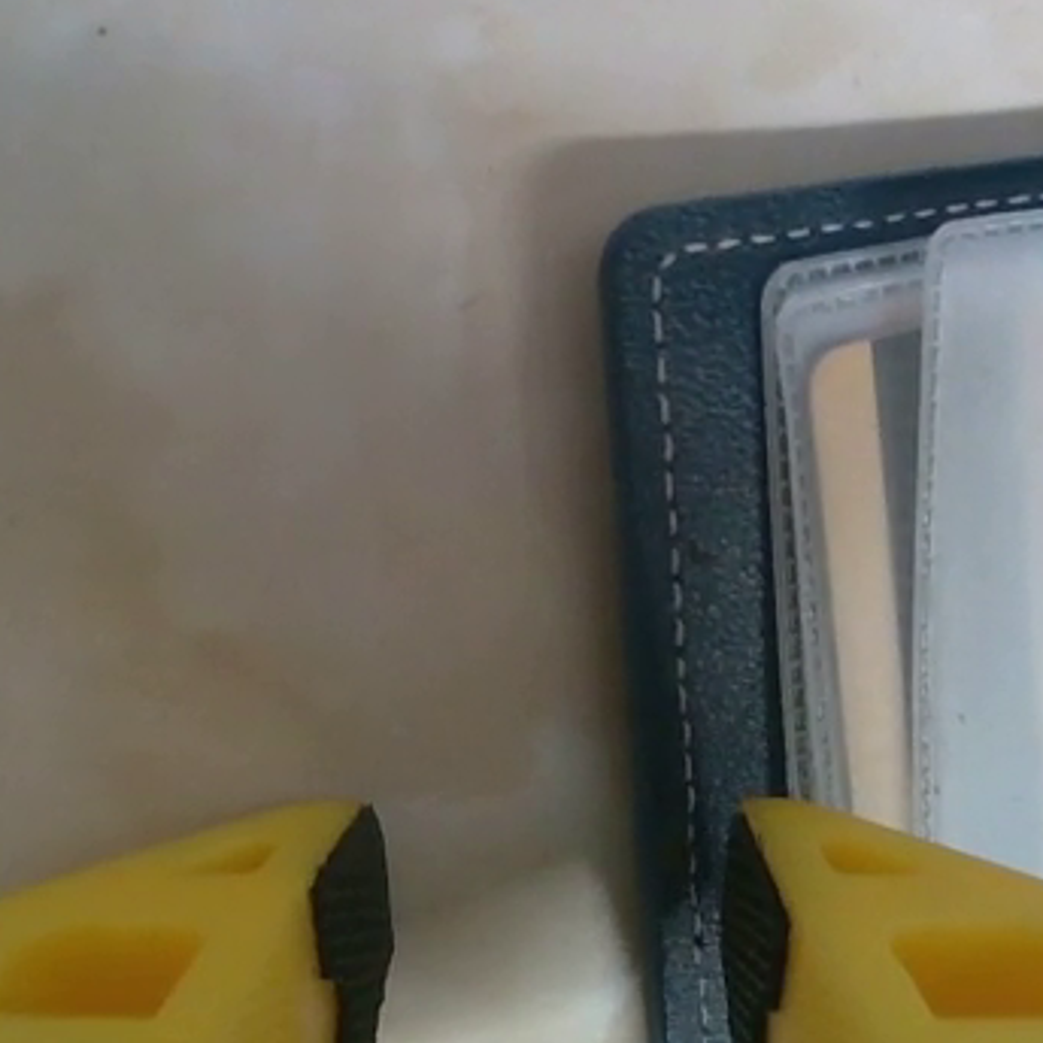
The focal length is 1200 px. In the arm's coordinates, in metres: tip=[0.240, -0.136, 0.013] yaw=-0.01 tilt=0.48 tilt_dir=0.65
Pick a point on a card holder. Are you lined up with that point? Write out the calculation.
Card holder: at (726, 489)
Spot straight below the gripper: (532, 828)
Offset right in the picture ≈ 0.017 m
Offset up in the picture ≈ 0.028 m
Picture right, in the arm's axes = (cos(yaw), sin(yaw)) = (cos(-0.01), sin(-0.01)) = (1.000, -0.010)
Picture up, in the arm's axes = (-sin(yaw), cos(yaw)) = (0.010, 1.000)
Move = offset right × picture right + offset up × picture up = 0.017 × (1.000, -0.010) + 0.028 × (0.010, 1.000) = (0.017, 0.028) m
New position = tip + move = (0.240, -0.136) + (0.017, 0.028) = (0.257, -0.108) m
Distance to move = √(0.017² + 0.028²) = 0.033 m
Lined up (within 0.02 m)? 0.033 ≥ 0.02, so no
